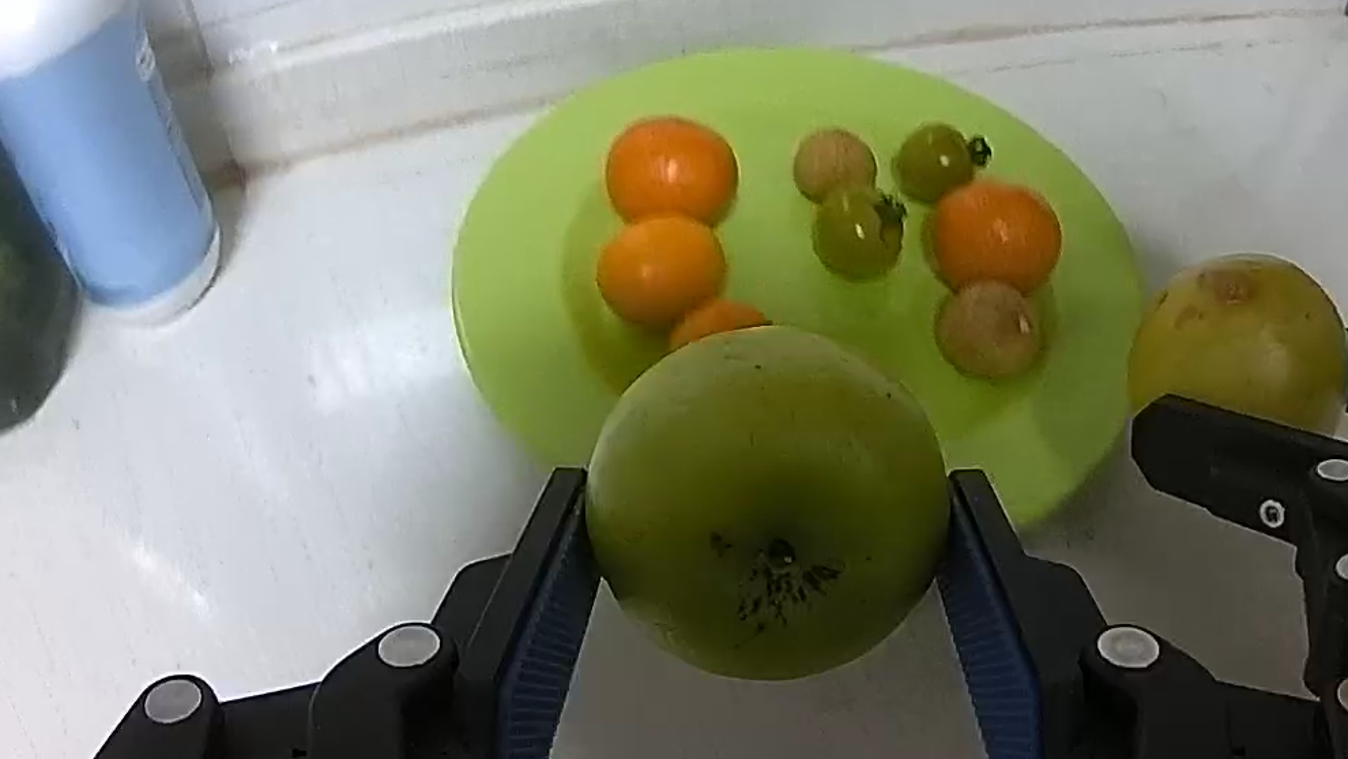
The width across the larger yellow-green fruit at [764, 484] works out to 0.047 meters.
